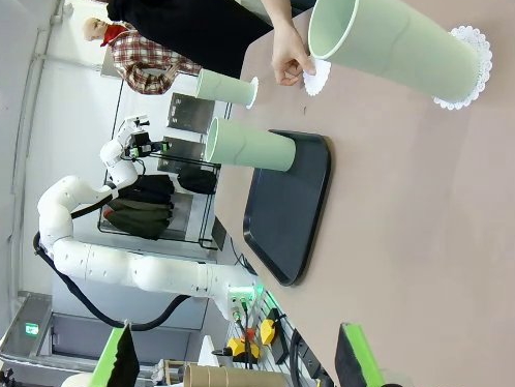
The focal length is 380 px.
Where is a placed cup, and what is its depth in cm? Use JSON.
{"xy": [235, 143], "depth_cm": 65.0}
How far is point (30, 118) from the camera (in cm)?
385.2
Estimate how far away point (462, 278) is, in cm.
29.6
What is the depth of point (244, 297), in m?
1.148
